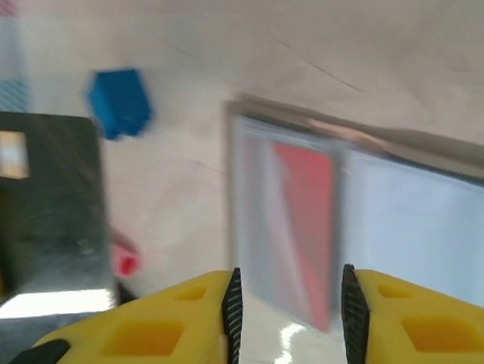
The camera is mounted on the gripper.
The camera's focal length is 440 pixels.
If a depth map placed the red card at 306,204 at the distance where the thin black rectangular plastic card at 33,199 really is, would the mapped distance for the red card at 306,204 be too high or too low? Too low
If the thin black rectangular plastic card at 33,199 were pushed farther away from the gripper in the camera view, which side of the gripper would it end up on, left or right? Left
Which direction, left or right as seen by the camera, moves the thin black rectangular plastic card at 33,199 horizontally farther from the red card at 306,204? Left
